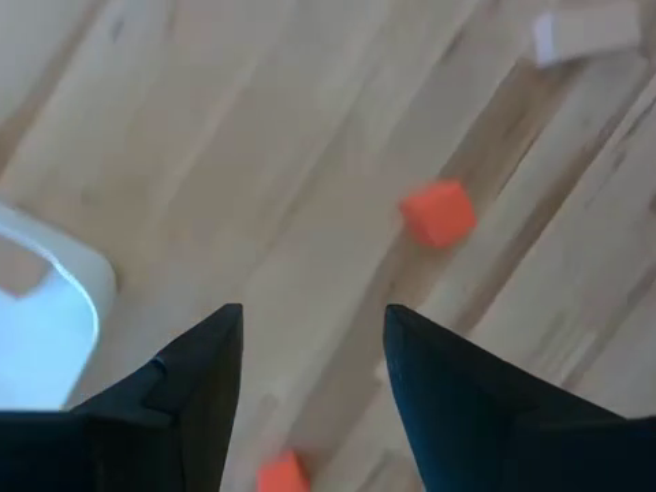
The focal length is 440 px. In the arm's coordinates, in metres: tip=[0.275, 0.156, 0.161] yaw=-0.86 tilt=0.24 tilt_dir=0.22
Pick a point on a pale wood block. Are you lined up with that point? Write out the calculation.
Pale wood block: pixel (11, 267)
Going straight down, the gripper lands at: (266, 243)
Offset right in the image: about -0.142 m
Offset up in the image: about -0.007 m
Image right, in the arm's axes = (cos(yaw), sin(yaw)) = (cos(-0.86), sin(-0.86)) = (0.652, -0.758)
Image up, in the arm's axes = (-sin(yaw), cos(yaw)) = (0.758, 0.652)
Move = offset right * image right + offset up * image up = -0.142 * (0.652, -0.758) + (-0.007) * (0.758, 0.652) = (-0.098, 0.103) m
Goal = tip + move = (0.275, 0.156) + (-0.098, 0.103) = (0.177, 0.259) m
Distance to move = sqrt((-0.098)^2 + 0.103^2) = 0.142 m
Lined up (within 0.02 m)? 0.142 >= 0.02, so no
